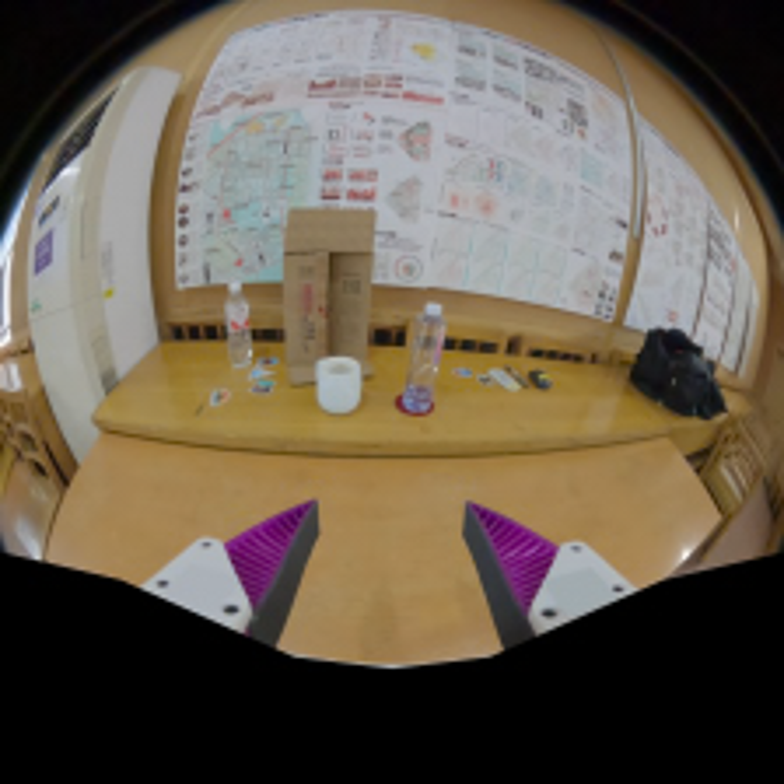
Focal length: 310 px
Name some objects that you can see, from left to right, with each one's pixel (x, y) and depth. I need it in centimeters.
small card: [218, 397]; 63.2 cm
clear plastic bottle: [236, 309]; 66.9 cm
cardboard box: [327, 253]; 64.6 cm
white cup: [337, 379]; 58.1 cm
clear plastic bottle: [428, 341]; 58.1 cm
small black object: [540, 379]; 83.0 cm

